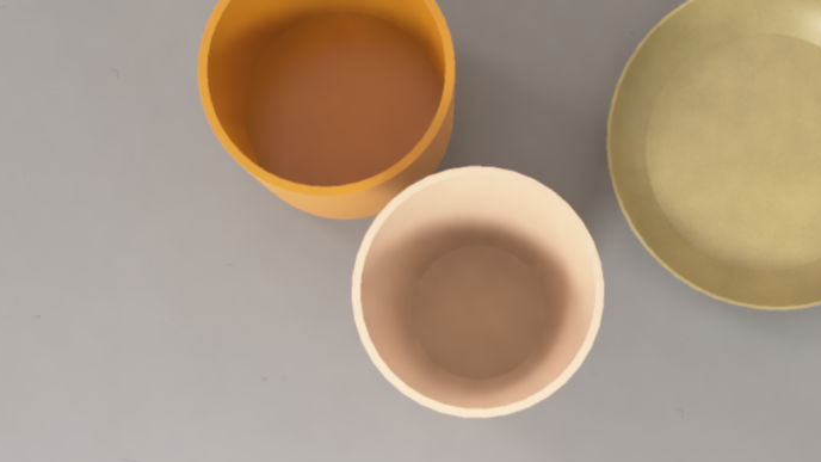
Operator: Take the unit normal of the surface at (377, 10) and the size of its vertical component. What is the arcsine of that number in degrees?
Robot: 2 deg.
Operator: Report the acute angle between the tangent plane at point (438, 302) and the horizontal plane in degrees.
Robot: 0 deg.
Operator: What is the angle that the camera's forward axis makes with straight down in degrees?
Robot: 8 deg.
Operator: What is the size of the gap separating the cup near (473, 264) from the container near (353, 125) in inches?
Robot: 0.5 in.
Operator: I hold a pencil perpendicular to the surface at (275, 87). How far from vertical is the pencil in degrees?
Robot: 0 deg.
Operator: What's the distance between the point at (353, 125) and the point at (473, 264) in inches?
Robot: 3.2 in.
